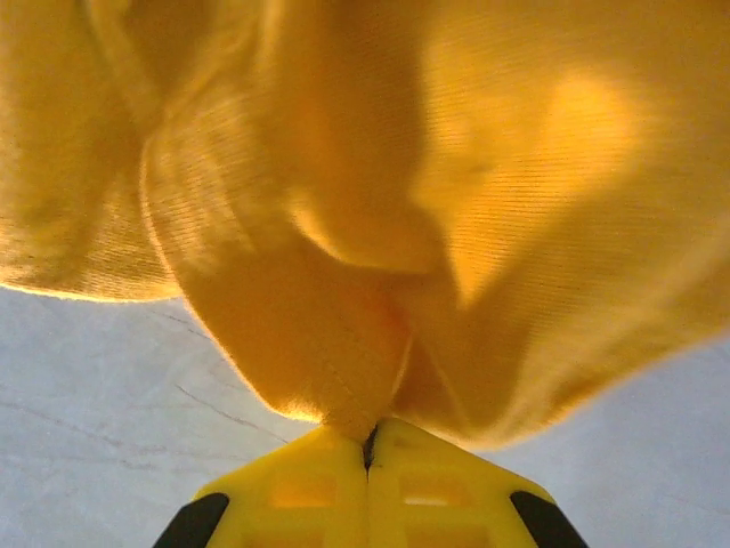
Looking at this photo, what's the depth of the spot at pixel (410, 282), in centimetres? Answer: 9cm
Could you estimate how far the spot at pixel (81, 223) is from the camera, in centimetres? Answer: 8cm
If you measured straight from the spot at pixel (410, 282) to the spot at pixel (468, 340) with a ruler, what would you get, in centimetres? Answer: 2cm
